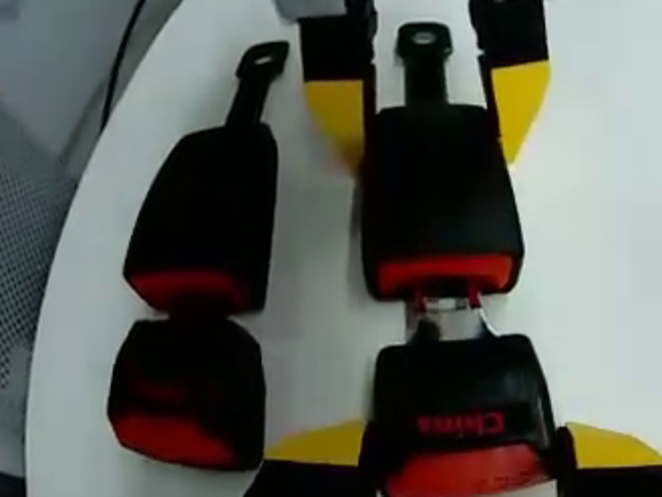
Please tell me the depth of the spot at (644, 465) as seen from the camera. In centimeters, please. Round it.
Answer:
7 cm
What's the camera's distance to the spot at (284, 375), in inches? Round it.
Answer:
6 in
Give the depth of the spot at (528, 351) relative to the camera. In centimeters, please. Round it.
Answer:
11 cm
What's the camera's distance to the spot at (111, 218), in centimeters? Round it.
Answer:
20 cm
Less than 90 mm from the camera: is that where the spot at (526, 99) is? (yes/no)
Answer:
no
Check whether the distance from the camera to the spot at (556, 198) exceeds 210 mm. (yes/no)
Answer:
no
